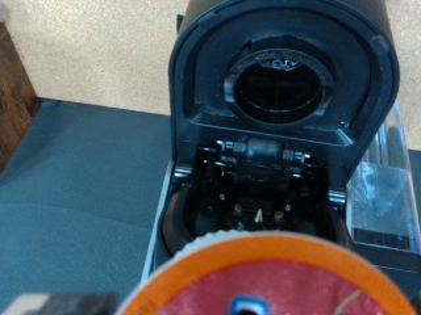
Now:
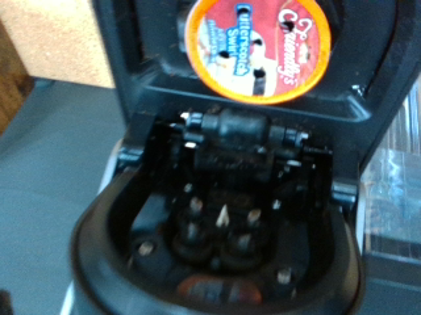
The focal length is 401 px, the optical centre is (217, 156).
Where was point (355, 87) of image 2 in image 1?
[343, 122]
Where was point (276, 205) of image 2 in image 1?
[288, 208]
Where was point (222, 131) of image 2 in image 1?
[249, 154]
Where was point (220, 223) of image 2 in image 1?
[257, 221]
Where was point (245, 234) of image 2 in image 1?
[275, 228]
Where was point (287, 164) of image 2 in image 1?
[292, 177]
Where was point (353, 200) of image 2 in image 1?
[343, 202]
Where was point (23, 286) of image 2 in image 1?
[49, 288]
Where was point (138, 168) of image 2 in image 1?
[191, 183]
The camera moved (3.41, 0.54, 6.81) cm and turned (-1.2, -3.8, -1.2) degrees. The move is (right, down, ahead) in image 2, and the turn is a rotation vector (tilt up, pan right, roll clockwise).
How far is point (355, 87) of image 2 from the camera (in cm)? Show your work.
Match in image 1: (343, 122)
Lens distortion: small
Without the rotation = (343, 122) rotated by (1.2, 3.8, 1.2) degrees = (374, 116)
Parallax in y = 116 - 87 = 29 px
Pixels from centre = 116 - 156 = -40 px
Depth = (focal length * move down - pixels from centre * move ahead) / parallax = (401 * 0.54 - (-40) * 6.81) / 29 = (216.54 - (-272.4)) / 29 = 488.94 / 29 = 16.9 cm
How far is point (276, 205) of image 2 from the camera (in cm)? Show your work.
Match in image 1: (288, 208)
Lens distortion: small
Without the rotation = (288, 208) rotated by (1.2, 3.8, 1.2) degrees = (315, 202)
Parallax in x = 315 - 276 = 39 px
Pixels from centre = 315 - 217 = 98 px
Depth = (focal length * move right - pixels from centre * move ahead) / parallax = (401 * 3.41 - 98 * 6.81) / 39 = (1367.41 - 667.38) / 39 = 700.03 / 39 = 17.9 cm
